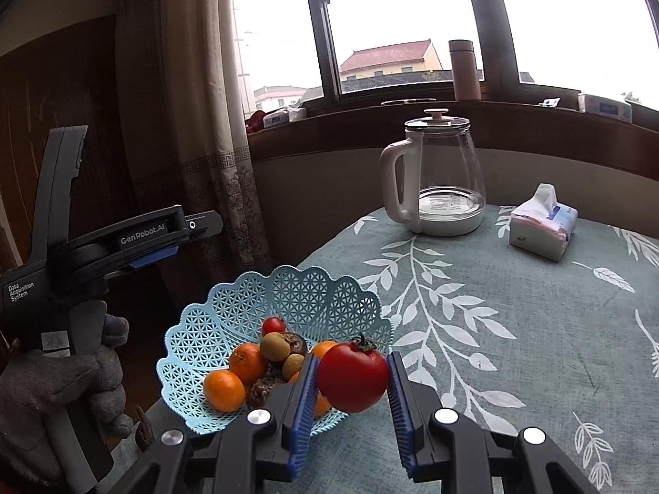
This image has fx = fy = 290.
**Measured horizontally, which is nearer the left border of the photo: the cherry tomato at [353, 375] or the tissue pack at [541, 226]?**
the cherry tomato

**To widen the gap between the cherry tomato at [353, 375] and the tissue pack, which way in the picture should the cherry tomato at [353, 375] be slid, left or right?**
left

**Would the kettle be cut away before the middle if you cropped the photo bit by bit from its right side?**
yes

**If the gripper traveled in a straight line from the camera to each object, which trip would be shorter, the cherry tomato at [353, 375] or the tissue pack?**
the cherry tomato

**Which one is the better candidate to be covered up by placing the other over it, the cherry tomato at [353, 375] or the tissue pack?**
the cherry tomato

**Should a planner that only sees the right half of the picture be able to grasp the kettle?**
yes

